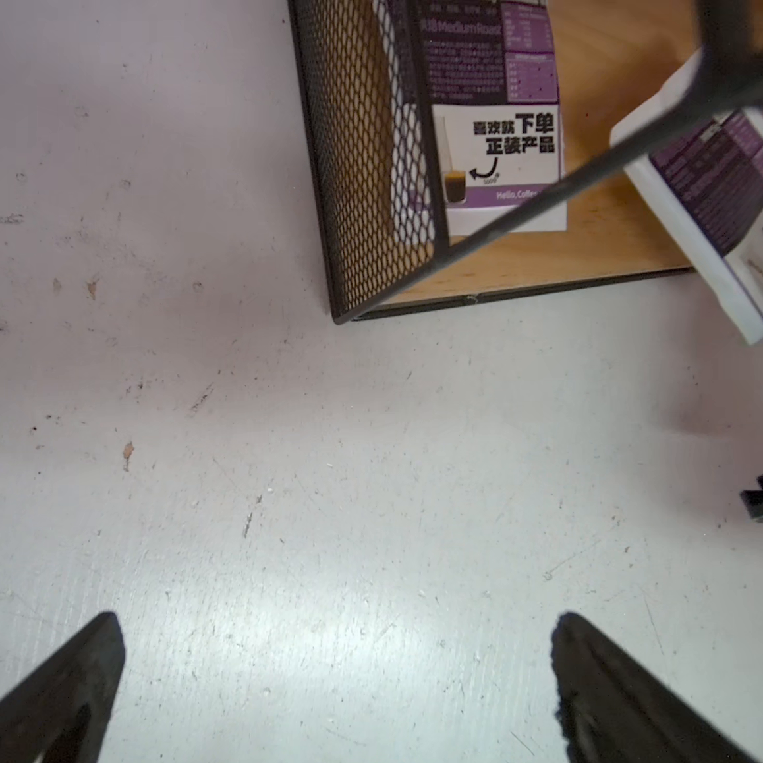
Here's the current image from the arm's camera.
Input: Looking at this frame, how far are the fingertips from the purple pouch at 713,178? Use m. Digits only.
Output: 0.26
